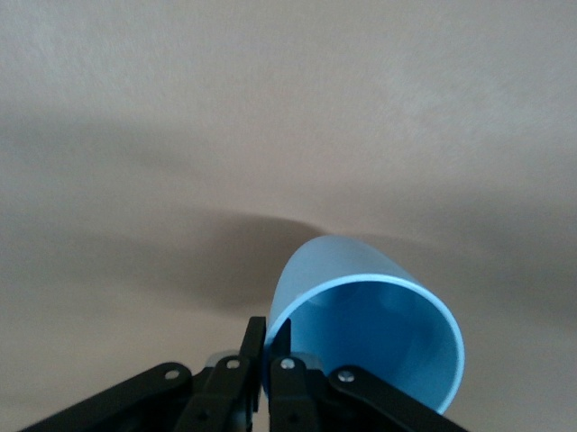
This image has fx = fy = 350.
Where in the image can you see the blue cup?

(365,328)

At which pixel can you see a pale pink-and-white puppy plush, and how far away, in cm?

Can't see any pale pink-and-white puppy plush.

At what distance from the camera does the point at (162,198) appear?

Around 24.1 centimetres.

